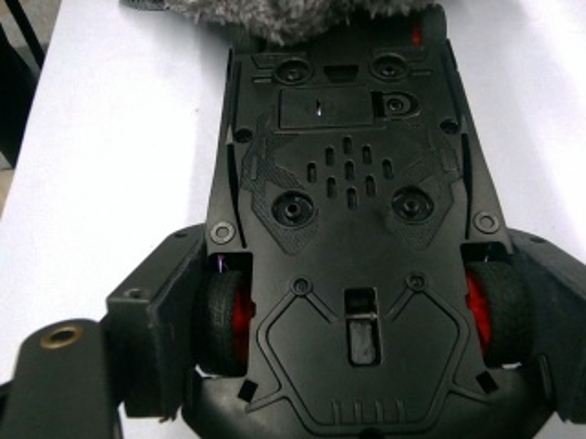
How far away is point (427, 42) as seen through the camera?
10.3cm

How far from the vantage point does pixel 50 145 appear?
155 mm

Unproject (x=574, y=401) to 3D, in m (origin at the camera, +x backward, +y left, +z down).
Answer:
(-0.059, -0.044, 0.028)

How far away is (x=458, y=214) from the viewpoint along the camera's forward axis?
8.0 centimetres

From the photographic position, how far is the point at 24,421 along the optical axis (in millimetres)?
43

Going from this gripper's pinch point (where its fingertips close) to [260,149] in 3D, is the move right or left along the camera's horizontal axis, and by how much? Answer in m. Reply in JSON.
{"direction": "left", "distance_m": 0.022}

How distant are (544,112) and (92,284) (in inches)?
6.57

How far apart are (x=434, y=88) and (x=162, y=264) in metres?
0.075

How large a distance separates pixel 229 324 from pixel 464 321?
0.042m

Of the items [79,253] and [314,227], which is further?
[79,253]

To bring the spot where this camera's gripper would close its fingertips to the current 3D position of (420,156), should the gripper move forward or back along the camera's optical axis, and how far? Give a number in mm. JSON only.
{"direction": "back", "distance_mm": 25}

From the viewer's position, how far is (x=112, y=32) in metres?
0.187

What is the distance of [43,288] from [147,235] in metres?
0.034

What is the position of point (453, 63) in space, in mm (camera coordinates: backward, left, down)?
(-99, -41, -40)

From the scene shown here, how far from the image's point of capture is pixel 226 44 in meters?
0.176

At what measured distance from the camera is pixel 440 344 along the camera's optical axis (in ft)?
0.219

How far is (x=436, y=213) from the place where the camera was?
0.080 meters

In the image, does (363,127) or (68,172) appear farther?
(68,172)

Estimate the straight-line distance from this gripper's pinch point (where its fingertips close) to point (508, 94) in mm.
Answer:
95

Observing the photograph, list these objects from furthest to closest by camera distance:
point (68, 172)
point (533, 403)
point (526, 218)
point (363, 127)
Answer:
point (68, 172)
point (526, 218)
point (363, 127)
point (533, 403)

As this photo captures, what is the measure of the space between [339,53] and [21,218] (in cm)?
11.9

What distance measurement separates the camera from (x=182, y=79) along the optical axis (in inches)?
6.57

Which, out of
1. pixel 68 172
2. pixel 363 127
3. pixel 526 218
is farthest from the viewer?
pixel 68 172

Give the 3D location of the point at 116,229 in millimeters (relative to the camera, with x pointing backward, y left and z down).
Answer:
(-134, 58, 3)

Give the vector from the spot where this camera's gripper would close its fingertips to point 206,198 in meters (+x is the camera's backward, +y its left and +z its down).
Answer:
(-0.025, 0.044, -0.014)

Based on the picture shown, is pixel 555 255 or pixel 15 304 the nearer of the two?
pixel 555 255

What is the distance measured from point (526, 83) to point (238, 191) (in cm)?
13.0
